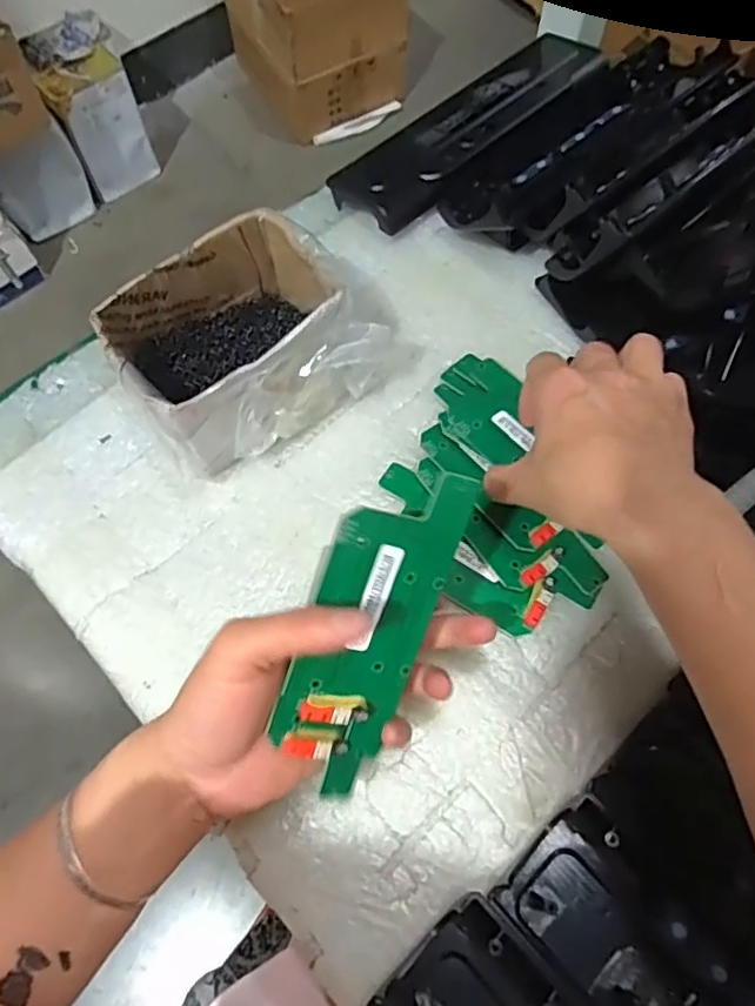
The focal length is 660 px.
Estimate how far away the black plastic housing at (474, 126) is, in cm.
49.9
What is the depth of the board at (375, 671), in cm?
28.0
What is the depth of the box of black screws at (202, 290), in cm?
38.2
